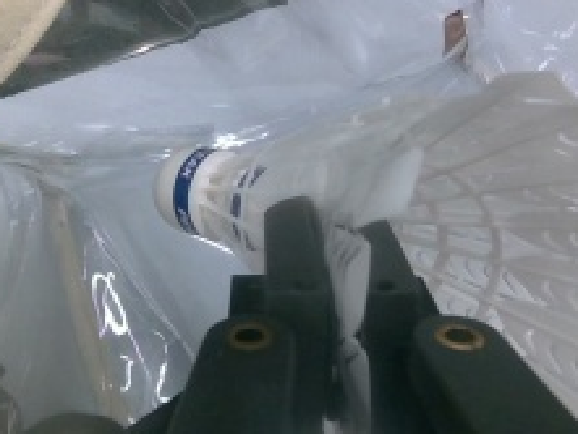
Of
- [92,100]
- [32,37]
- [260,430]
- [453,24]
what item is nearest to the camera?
[260,430]

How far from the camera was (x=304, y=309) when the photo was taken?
8.0cm

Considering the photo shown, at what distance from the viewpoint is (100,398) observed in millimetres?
226

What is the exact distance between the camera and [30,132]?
0.305 meters

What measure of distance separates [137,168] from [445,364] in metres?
0.248

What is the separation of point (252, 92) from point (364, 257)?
241 millimetres

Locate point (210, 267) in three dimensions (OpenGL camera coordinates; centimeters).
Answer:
(-3.7, -2.4, -26.3)

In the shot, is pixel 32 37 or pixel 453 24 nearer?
pixel 32 37

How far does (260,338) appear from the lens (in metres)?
0.073

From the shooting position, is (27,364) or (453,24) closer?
(27,364)

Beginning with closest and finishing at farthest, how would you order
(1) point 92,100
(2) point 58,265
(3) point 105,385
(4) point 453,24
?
(3) point 105,385, (2) point 58,265, (4) point 453,24, (1) point 92,100

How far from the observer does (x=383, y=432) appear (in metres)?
0.079

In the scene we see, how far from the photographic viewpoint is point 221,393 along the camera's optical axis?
0.201ft

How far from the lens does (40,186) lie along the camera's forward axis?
280 millimetres

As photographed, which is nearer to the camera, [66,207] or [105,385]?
[105,385]

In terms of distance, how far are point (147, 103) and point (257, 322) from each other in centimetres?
26.3

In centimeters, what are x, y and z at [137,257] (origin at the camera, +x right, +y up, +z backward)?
(-7.1, -1.9, -26.4)

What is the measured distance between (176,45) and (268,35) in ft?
0.180

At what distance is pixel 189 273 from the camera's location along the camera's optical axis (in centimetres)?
26.1

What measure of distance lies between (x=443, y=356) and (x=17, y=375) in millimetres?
225

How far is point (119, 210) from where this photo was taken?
0.277 metres

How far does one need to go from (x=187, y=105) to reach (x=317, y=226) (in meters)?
0.221

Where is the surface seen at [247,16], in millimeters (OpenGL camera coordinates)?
(-26, 121, -342)
